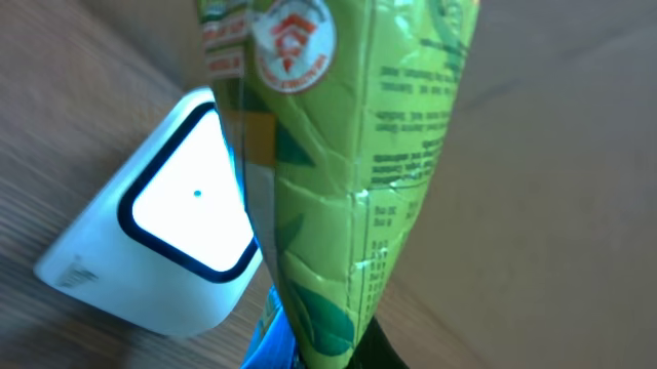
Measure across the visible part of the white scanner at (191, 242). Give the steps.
Physical size ≈ 9.1 cm
Endpoints: (115, 175), (243, 289)
Size in pixels = √((243 - 115)² + (289 - 175)²) = 171 px
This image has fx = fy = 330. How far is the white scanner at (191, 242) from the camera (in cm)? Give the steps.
Depth = focal length · physical size / size in pixels = 330 · 9.1 / 171 = 17.6 cm
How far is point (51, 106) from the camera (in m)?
0.212
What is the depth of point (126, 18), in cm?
25.8
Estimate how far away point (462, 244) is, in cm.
33.4
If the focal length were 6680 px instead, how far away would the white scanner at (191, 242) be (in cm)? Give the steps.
Depth = focal length · physical size / size in pixels = 6680 · 9.1 / 171 = 355.5 cm
